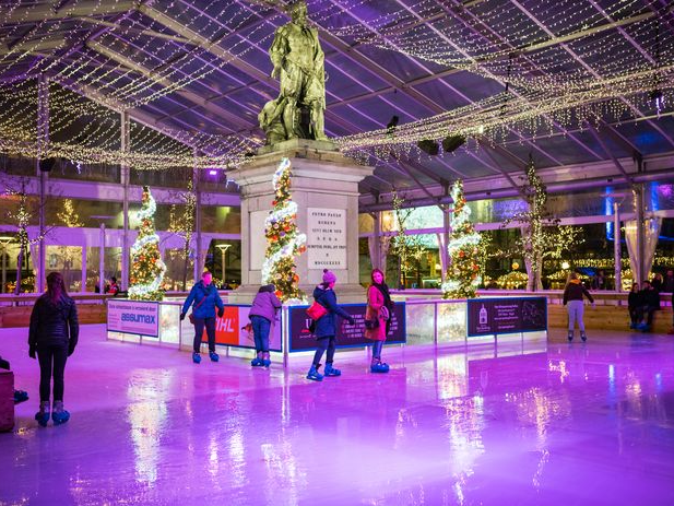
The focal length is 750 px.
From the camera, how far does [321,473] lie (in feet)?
17.6

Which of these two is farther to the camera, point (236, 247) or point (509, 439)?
point (236, 247)

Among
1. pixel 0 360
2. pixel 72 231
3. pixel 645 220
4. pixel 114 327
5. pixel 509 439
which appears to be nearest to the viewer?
pixel 509 439

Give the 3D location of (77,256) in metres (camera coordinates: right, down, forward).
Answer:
(-11.60, 0.15, 33.62)

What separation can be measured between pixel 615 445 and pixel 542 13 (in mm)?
15553

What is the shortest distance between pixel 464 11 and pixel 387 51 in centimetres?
399

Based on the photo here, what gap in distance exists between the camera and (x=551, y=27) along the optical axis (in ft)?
65.0

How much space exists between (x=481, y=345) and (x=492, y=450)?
9.34 metres

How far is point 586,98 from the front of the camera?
20.0 m

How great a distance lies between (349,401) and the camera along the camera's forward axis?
852 centimetres

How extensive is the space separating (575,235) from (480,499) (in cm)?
2668

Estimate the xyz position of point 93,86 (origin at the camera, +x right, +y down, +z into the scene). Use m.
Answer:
(-10.92, -7.44, 33.77)

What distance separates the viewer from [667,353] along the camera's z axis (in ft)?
44.4

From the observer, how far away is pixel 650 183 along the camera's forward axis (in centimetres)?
2712

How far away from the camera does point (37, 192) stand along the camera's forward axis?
3240cm

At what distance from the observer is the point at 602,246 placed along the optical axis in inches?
1141

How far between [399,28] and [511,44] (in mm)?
3224

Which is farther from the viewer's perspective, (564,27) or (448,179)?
(448,179)

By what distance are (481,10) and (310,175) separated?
9.15 m

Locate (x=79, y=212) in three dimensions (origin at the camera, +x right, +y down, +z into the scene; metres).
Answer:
(-11.51, -1.80, 33.65)

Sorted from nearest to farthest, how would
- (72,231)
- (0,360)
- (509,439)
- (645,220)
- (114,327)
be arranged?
1. (509,439)
2. (0,360)
3. (114,327)
4. (645,220)
5. (72,231)

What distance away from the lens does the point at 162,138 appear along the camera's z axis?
116 ft

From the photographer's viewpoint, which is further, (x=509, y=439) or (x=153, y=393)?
(x=153, y=393)
